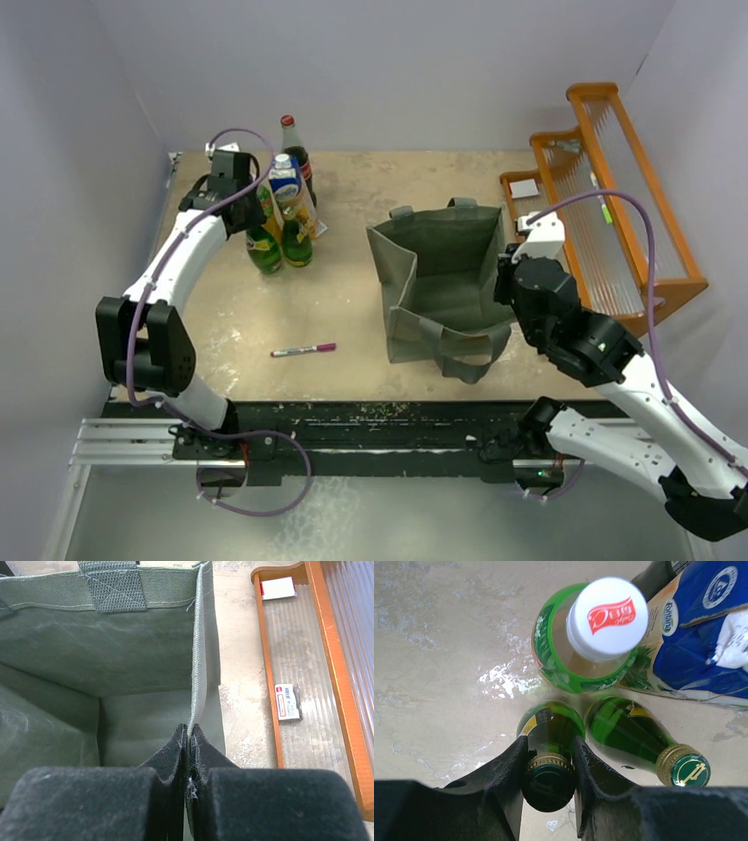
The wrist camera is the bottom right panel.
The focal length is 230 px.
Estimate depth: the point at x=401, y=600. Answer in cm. Depth: 27.7 cm.
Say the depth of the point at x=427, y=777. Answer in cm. The camera is 30.1 cm from the point at x=427, y=777.
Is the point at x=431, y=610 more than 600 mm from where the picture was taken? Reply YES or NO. NO
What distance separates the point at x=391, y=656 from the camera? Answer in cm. 28.3 cm or so.
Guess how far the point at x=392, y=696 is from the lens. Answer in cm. It's 28.7 cm away.
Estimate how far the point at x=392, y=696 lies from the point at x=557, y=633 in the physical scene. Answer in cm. That's roughly 28.2 cm.
